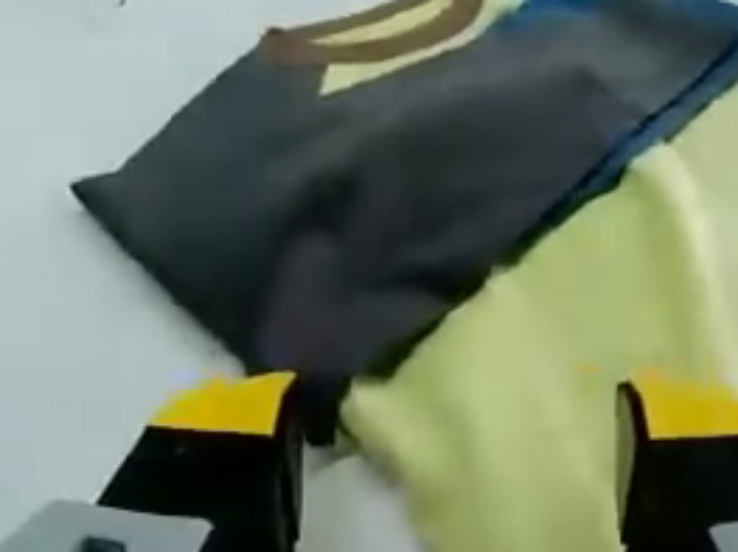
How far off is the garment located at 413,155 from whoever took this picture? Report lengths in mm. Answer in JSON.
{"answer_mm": 208}
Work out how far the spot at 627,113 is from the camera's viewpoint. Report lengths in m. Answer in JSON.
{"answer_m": 0.217}
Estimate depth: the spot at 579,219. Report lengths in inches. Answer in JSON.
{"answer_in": 7.4}
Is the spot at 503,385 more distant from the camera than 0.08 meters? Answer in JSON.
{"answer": true}
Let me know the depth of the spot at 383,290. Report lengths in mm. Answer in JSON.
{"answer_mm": 170}
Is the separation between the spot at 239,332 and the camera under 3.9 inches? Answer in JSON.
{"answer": false}
